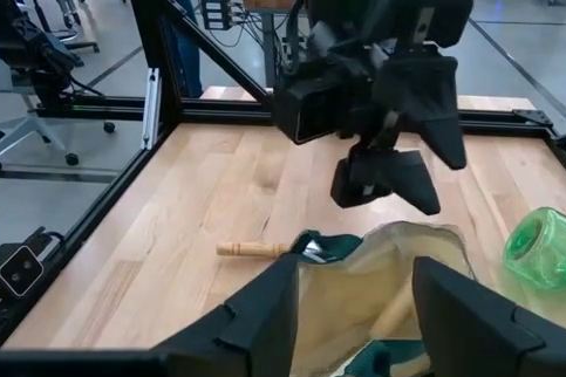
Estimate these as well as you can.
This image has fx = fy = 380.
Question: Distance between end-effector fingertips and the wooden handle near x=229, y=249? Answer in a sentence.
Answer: The gap between the jaw tips and the wooden handle near x=229, y=249 is about 0.375m.

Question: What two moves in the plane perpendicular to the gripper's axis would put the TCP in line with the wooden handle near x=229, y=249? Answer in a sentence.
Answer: Aligning the claw with the wooden handle near x=229, y=249 in the gripper's own frame takes 0.129m to the left and 0.150m down.

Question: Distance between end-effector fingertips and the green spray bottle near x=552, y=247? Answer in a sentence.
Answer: The gap between the jaw tips and the green spray bottle near x=552, y=247 is about 0.375m.

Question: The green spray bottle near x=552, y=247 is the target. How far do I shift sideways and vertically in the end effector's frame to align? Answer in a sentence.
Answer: In the end effector's frame, pointing the fingers straight at the green spray bottle near x=552, y=247 calls for a shift of 0.230m to the right and 0.123m down.

